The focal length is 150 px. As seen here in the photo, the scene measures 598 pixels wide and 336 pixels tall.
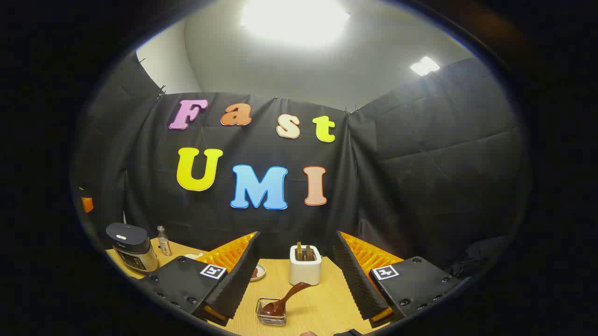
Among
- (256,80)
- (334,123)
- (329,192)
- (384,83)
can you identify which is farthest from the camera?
(256,80)

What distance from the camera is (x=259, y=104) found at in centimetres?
119.0

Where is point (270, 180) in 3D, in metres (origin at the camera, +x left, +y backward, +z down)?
(0.204, -1.018, 0.071)

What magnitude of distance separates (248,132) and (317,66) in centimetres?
175.6

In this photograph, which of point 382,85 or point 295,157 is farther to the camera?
point 382,85

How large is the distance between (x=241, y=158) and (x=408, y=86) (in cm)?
144.5

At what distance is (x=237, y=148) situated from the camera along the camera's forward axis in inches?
39.49

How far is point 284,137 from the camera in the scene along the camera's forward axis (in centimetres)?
116.8

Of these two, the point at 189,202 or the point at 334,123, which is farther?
the point at 334,123

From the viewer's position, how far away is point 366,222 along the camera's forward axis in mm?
948

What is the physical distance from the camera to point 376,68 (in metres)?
1.46

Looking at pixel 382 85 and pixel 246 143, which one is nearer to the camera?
pixel 246 143

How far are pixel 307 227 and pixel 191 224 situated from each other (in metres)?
0.81

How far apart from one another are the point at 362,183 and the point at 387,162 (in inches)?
11.14

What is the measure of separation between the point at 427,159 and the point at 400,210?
39.2 centimetres

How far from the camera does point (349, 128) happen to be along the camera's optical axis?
141.3 cm

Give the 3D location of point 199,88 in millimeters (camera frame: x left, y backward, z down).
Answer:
(2526, -2576, -2356)

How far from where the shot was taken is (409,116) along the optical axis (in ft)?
2.54

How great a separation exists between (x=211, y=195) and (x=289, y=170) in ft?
1.93

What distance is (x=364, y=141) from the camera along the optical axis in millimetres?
1191

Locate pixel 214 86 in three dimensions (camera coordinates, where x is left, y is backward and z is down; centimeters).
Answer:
(199.0, -253.7, -224.3)

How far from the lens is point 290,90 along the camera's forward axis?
2.36m

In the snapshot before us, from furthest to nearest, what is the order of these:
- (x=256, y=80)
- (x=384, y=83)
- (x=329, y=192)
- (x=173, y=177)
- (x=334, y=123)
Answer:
(x=256, y=80) → (x=384, y=83) → (x=334, y=123) → (x=329, y=192) → (x=173, y=177)
